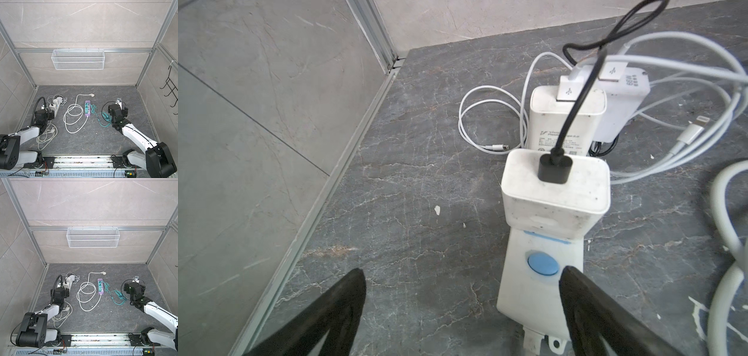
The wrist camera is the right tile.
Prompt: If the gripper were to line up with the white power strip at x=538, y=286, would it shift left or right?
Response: right

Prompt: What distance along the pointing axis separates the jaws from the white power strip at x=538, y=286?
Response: 2.3 centimeters

